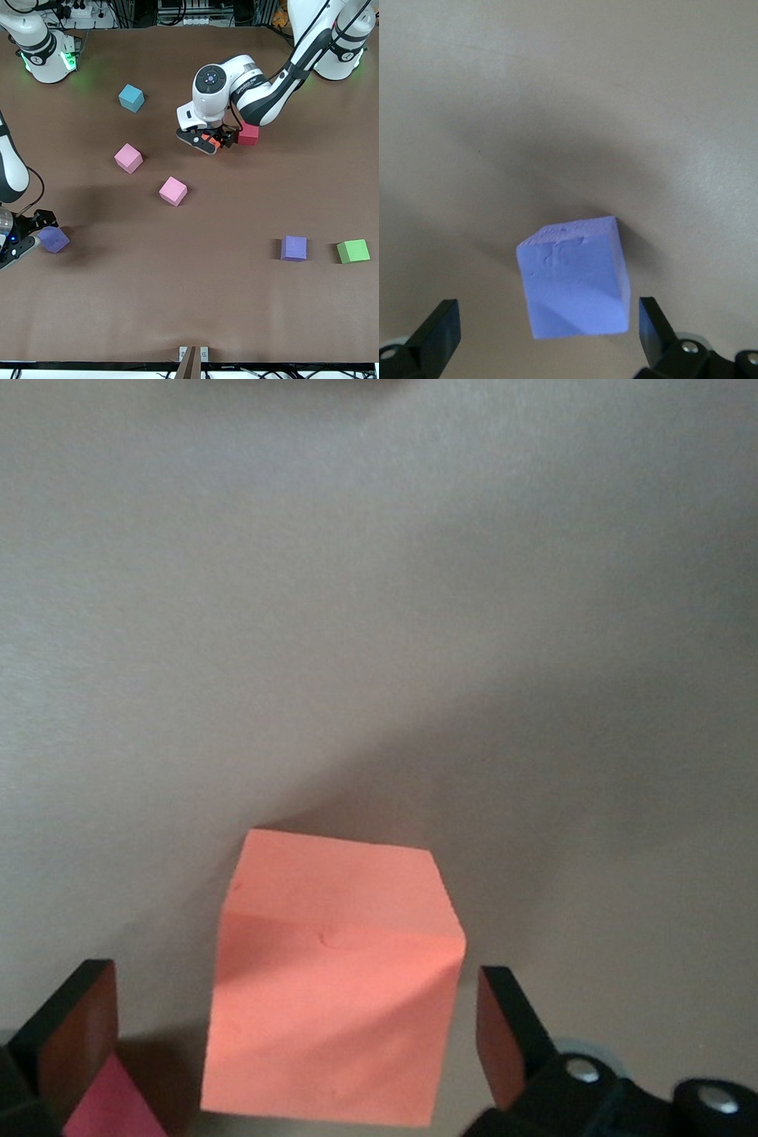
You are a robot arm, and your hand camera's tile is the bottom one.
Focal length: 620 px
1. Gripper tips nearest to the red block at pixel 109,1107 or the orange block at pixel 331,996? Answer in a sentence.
Closest is the orange block.
